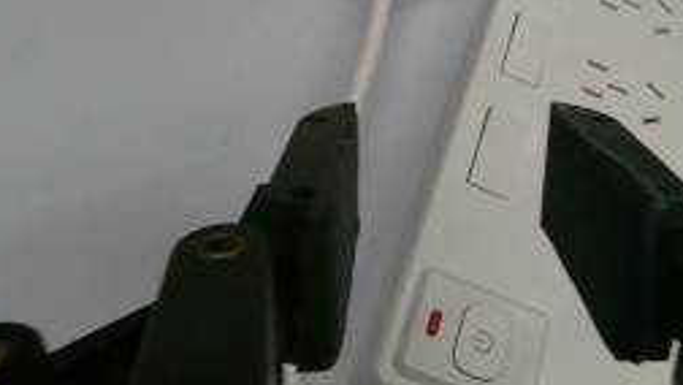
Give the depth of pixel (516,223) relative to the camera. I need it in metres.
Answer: roughly 0.172 metres
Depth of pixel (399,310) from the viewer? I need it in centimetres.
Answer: roughly 15.8 centimetres
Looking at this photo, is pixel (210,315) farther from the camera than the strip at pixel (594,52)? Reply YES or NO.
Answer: NO
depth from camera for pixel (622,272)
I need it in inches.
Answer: roughly 3.2 inches
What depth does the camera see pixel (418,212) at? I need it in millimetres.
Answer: roughly 174 millimetres
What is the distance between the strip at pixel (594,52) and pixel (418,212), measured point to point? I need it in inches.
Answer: roughly 3.7 inches
